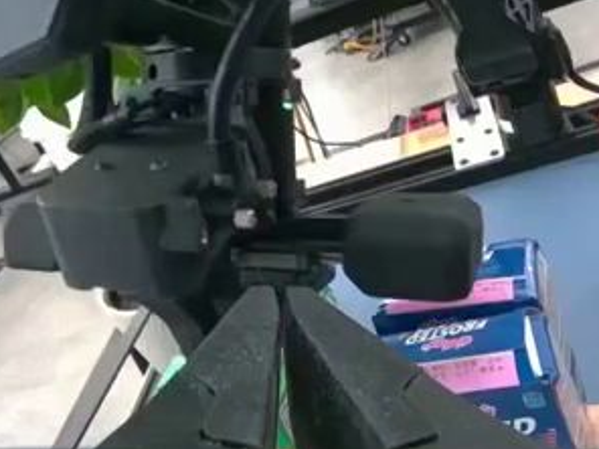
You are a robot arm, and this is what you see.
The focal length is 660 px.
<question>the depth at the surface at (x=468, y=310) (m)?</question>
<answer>0.281m</answer>
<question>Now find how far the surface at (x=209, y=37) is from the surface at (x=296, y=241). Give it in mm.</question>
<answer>80mm</answer>
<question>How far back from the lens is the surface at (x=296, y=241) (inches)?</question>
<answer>9.6in</answer>
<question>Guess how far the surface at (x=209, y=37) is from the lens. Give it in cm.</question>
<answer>21.2cm</answer>
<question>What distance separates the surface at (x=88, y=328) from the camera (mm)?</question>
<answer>2607mm</answer>
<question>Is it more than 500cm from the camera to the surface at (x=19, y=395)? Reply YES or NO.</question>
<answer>NO</answer>
